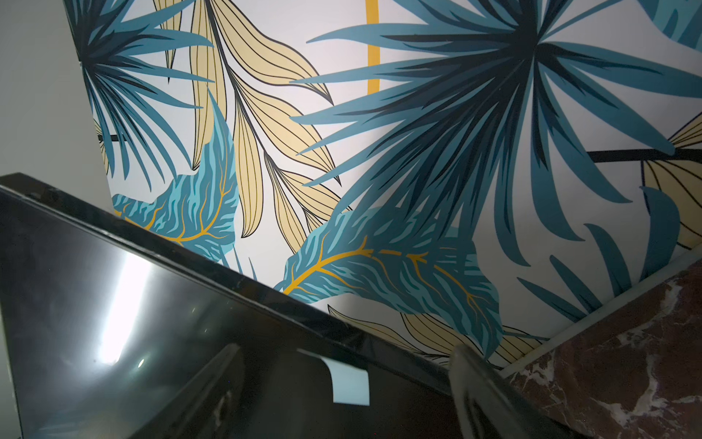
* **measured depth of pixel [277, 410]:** 14.6 cm
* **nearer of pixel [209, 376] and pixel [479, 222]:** pixel [209, 376]
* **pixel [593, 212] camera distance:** 31.1 cm
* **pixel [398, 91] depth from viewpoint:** 31.4 cm
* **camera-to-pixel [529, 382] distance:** 39.5 cm
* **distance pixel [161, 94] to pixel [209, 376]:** 51.4 cm
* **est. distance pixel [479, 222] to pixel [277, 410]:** 33.8 cm
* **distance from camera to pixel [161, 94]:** 43.1 cm
